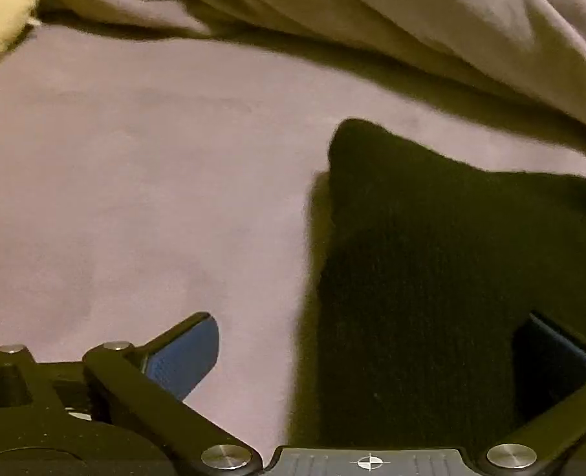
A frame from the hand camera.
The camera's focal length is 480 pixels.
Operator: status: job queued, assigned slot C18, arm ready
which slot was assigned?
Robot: C18
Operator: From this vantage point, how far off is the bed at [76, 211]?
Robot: 270 mm
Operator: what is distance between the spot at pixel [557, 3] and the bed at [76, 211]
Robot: 410 mm
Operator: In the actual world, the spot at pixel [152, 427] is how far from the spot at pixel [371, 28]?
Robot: 429 mm
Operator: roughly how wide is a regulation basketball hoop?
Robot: It's about 46 cm (18 inches) across on the inside.
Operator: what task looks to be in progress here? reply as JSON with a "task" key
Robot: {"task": "handling a dark piece of cloth"}
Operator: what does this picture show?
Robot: A gripper's fingers are over a dark piece of cloth lying on a pinkish fabric surface, with crumpled fabric along the top.
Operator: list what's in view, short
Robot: dark cloth, pinkish sheet, crumpled fabric, yellow item, gripper
